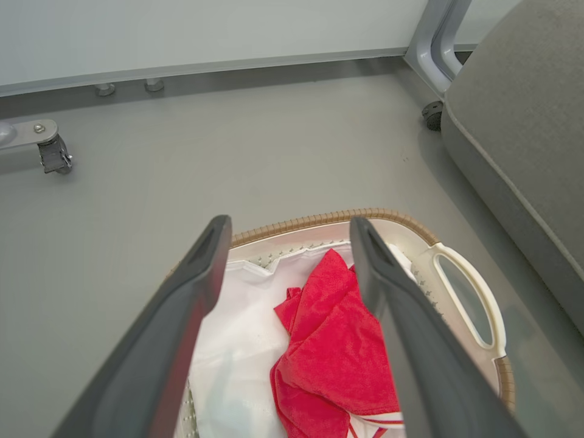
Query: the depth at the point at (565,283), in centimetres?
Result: Roughly 40.2 centimetres.
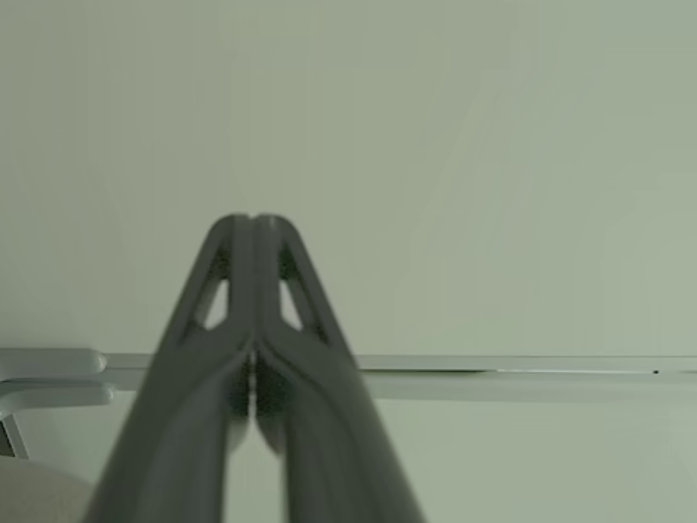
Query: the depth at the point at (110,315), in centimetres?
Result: Roughly 85.9 centimetres.
